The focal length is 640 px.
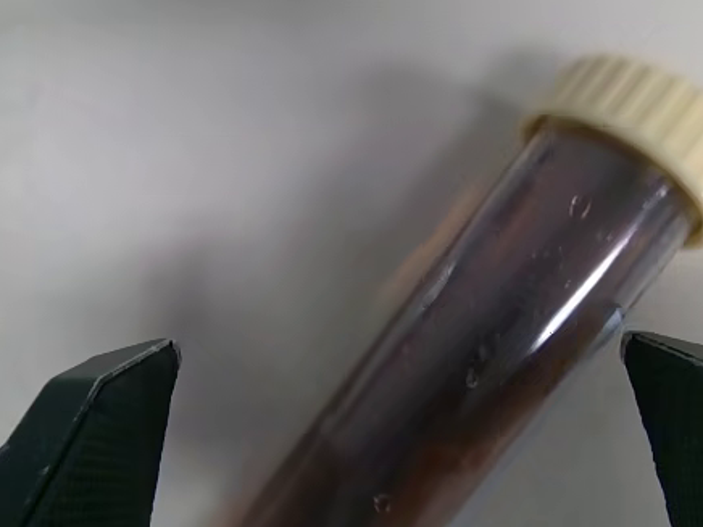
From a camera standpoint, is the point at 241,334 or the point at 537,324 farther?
the point at 241,334

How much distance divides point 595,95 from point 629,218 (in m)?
0.019

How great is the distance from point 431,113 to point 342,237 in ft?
0.093

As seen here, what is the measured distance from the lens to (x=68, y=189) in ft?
0.419

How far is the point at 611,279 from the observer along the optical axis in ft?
0.304

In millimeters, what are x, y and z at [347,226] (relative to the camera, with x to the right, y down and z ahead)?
(-1, -7, 119)

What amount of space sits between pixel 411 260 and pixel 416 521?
46mm

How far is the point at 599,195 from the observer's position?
0.303 ft

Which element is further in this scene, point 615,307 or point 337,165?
point 337,165

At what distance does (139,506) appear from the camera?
0.263 feet

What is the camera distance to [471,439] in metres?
0.091

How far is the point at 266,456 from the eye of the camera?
11.0cm

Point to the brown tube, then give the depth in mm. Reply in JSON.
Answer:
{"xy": [474, 423], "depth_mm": 91}

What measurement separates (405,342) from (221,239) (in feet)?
0.144

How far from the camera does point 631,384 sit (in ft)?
0.340

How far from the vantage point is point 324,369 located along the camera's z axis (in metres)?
0.113

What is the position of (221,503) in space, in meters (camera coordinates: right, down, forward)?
(-0.023, 0.042, 0.108)
